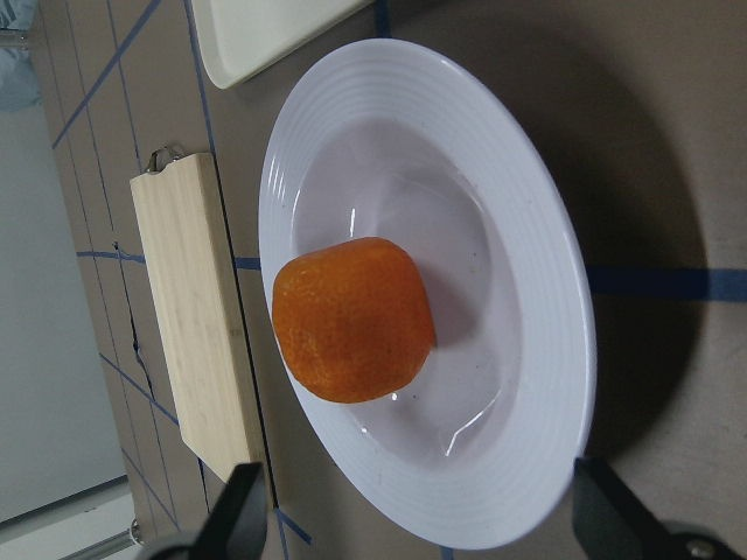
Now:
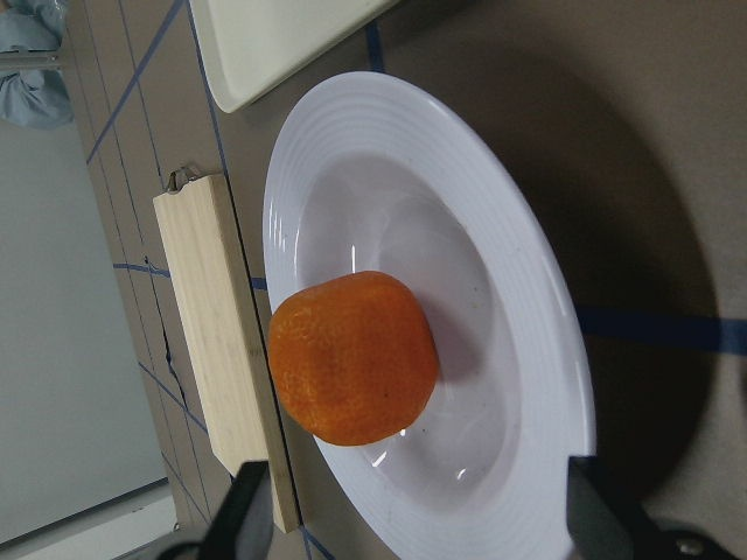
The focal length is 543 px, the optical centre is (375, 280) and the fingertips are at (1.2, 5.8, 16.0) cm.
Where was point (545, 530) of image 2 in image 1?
[543, 472]
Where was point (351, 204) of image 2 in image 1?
[354, 174]
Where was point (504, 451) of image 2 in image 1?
[498, 407]
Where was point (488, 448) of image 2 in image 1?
[481, 407]
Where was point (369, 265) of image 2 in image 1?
[368, 233]
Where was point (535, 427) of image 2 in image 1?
[535, 372]
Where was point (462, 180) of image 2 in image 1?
[477, 139]
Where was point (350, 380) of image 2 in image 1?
[355, 336]
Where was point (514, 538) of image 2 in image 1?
[509, 485]
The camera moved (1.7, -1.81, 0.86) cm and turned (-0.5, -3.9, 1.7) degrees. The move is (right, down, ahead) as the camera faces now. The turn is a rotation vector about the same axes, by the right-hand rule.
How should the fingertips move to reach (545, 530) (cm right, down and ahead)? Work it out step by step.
In image 1: (543, 472)
Lens distortion: small
Corrected for the turn = (543, 472) rotated by (0.5, 3.9, -1.7) degrees = (590, 466)
Disparity in y = 466 - 530 = -64 px
Pixels from centre = 466 - 280 = 186 px
Depth = (focal length · move down - pixels from centre · move ahead) / disparity = (543 · (-1.81) - 186 · 0.86) / (-64) = (-982.83 - 159.96) / (-64) = -1142.79 / (-64) = 17.9 cm
Right of the camera = (x - centre x) · depth / focal length = (545 - 375) · 17.9 / 543 = 5.6 cm
Down from the camera = (y - centre y) · depth / focal length = (530 - 280) · 17.9 / 543 = 8.2 cm
Offset = (right, down, depth) - fingertips = (5.6, 8.2, 17.9) - (1.2, 5.8, 16.0) = (4.4, 2.4, 1.9) cm
Between the fingers? no
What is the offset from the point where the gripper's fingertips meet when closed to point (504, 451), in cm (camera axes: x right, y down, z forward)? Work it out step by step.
In image 1: (498, 407)
Lens distortion: small
Corrected for the turn = (498, 407) rotated by (0.5, 3.9, -1.7) degrees = (541, 400)
Disparity in y = 400 - 451 = -51 px
Pixels from centre = 400 - 280 = 120 px
Depth = (focal length · move down - pixels from centre · move ahead) / disparity = (543 · (-1.81) - 120 · 0.86) / (-51) = (-982.83 - 103.2) / (-51) = -1086.03 / (-51) = 21.3 cm
Right of the camera = (x - centre x) · depth / focal length = (504 - 375) · 21.3 / 543 = 5.1 cm
Down from the camera = (y - centre y) · depth / focal length = (451 - 280) · 21.3 / 543 = 6.7 cm
Offset = (right, down, depth) - fingertips = (5.1, 6.7, 21.3) - (1.2, 5.8, 16.0) = (3.9, 0.9, 5.3) cm
Between the fingers? no
